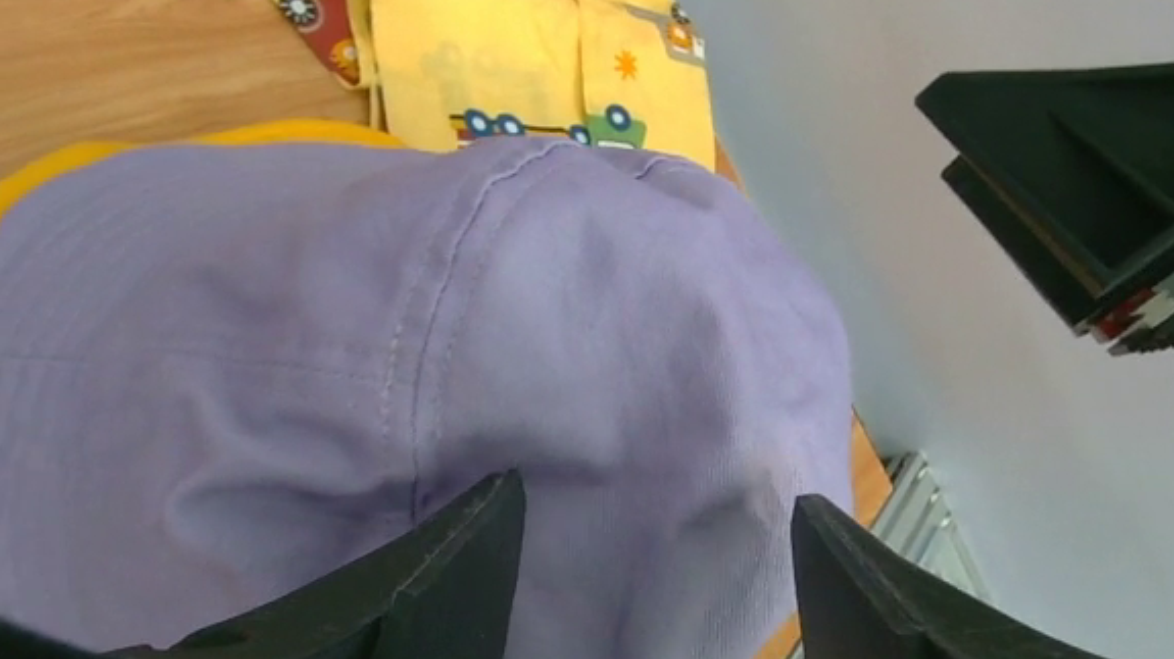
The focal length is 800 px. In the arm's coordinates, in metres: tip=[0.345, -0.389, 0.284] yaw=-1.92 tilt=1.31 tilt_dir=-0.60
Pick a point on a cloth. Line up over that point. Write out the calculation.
Cloth: at (491, 21)
Where the gripper would land: (655, 500)
Offset right in the image ≈ 0.066 m, after correcting for the viewing angle (in raw pixels, the point is left of the landing spot)
Offset up in the image ≈ 0.332 m
Image right, in the arm's axes = (cos(yaw), sin(yaw)) = (cos(-1.92), sin(-1.92)) = (-0.342, -0.940)
Image up, in the arm's axes = (-sin(yaw), cos(yaw)) = (0.940, -0.342)
Move = offset right · image right + offset up · image up = 0.066 · (-0.342, -0.940) + 0.332 · (0.940, -0.342) = (0.290, -0.176) m
New position = tip + move = (0.345, -0.389) + (0.290, -0.176) = (0.635, -0.565) m
Length of the move = √(0.290² + (-0.176)²) = 0.339 m
Already lined up (within 0.02 m)? 0.339 ≥ 0.02, so no
